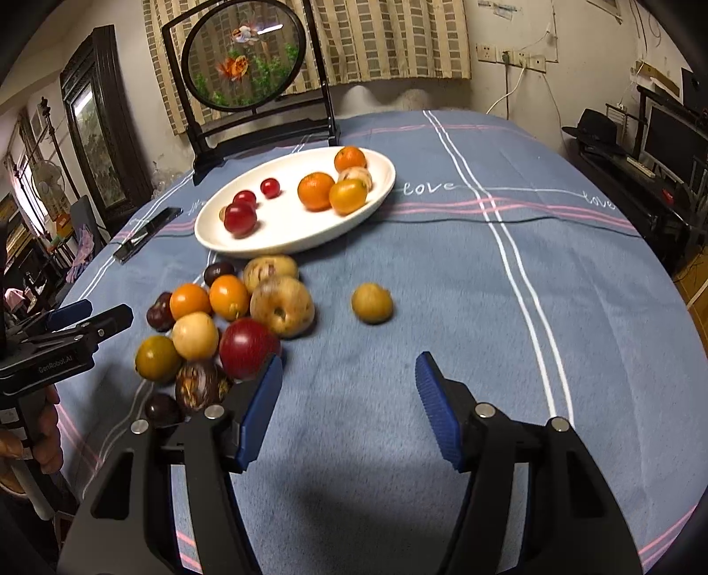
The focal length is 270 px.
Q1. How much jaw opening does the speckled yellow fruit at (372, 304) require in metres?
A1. roughly 0.028m

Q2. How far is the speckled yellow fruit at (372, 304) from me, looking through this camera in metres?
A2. roughly 0.179m

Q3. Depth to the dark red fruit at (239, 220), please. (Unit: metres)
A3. roughly 0.278m

